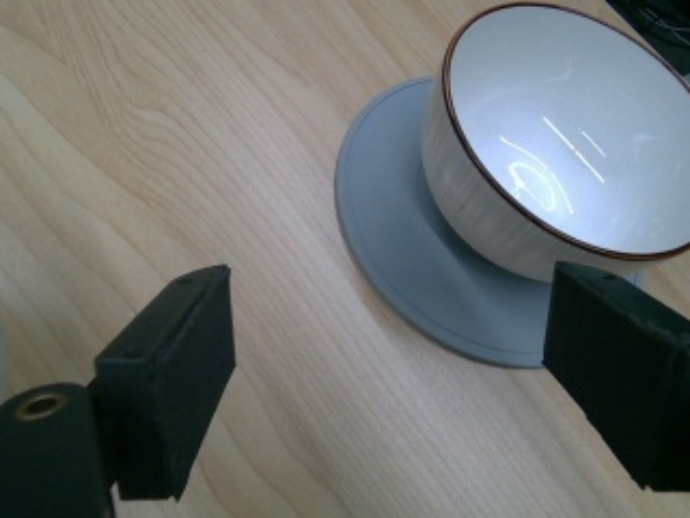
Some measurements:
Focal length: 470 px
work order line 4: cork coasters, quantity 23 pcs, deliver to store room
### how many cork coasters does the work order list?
the work order lists 23 pcs of cork coasters.

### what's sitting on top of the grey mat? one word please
bowl

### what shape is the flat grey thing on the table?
round, like a disc

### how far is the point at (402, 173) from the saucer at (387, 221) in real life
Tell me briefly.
Around 2.8 cm, point to point.

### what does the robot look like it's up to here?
it seems to be reaching toward a bowl, maybe to pick it up.

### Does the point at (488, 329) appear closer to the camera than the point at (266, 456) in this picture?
No

